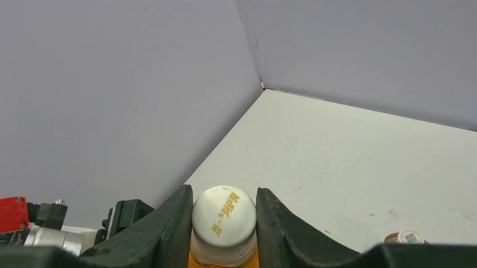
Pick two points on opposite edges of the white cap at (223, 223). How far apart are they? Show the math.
Actual size ~ 3.5 cm
Edges: (222, 264), (225, 185)
Size in the image = sqrt((225 - 222)**2 + (264 - 185)**2) = 79 px
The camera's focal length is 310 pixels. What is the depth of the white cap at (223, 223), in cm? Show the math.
Depth = focal length * actual size / size in the image = 310 * 3.5 / 79 = 13.7 cm
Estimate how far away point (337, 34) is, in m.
0.698
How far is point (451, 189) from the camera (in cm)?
59.7
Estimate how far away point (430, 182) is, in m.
0.619
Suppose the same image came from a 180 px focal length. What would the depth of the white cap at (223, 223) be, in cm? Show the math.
Depth = focal length * actual size / size in the image = 180 * 3.5 / 79 = 8.0 cm
